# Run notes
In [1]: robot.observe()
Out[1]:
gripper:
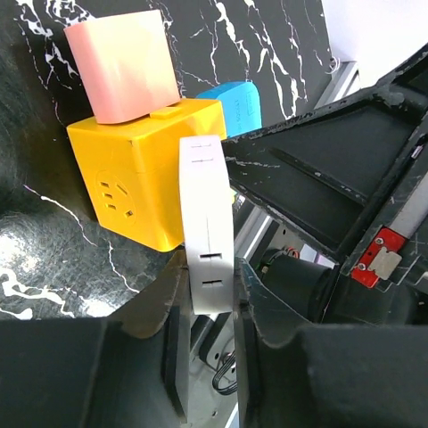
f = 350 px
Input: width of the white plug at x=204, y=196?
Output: 0.017 m.
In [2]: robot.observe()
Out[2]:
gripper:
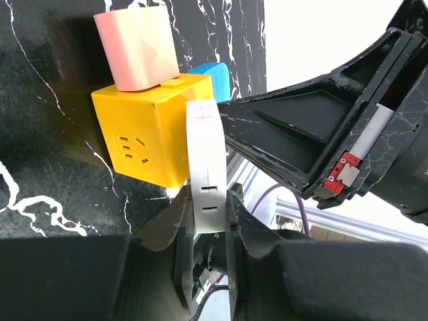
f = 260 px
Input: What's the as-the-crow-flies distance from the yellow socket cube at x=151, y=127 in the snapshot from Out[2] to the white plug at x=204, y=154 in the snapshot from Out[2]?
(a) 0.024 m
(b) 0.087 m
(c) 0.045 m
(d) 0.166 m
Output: c
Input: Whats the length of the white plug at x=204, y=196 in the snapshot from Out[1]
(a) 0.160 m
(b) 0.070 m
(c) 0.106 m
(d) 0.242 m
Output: b
